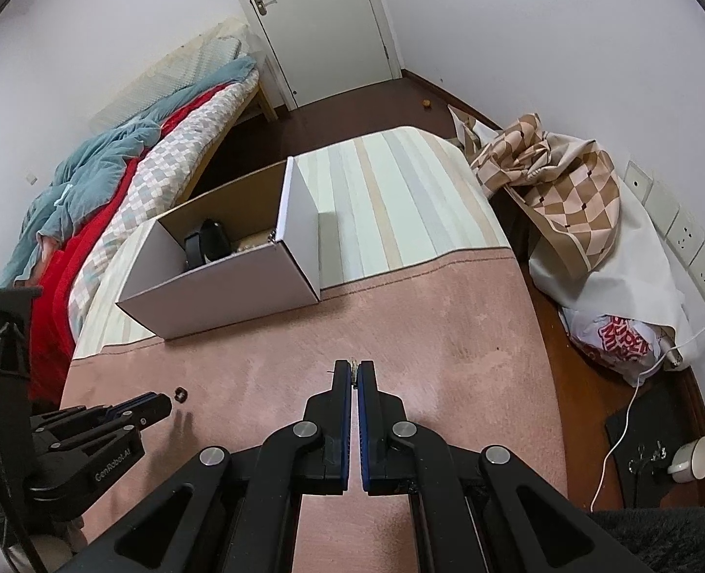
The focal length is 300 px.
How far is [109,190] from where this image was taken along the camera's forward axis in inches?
21.82

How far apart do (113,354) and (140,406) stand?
0.615 feet

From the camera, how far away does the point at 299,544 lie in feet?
0.425

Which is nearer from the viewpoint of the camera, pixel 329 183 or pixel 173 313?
pixel 173 313

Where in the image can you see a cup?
(692, 459)

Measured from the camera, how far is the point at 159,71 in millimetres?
1437

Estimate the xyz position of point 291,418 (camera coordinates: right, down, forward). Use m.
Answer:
(-0.041, 0.088, 0.185)

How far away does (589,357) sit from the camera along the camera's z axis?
501mm

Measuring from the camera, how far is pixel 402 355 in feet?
0.628

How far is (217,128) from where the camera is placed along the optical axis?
96.1cm

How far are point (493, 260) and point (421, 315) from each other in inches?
3.00

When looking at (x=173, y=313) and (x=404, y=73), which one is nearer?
(x=173, y=313)

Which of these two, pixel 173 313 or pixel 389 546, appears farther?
pixel 173 313

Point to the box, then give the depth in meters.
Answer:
[219, 298], 0.220 meters

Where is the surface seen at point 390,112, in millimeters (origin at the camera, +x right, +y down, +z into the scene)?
(215, -998, 1512)

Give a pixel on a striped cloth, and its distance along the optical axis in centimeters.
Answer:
(395, 205), 28.3 centimeters

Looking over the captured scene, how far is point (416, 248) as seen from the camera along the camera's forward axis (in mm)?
243

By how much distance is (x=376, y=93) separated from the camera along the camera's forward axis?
1.806 meters

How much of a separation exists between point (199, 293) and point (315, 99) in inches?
91.89

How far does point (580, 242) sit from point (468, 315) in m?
0.421

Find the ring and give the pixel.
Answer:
(180,394)
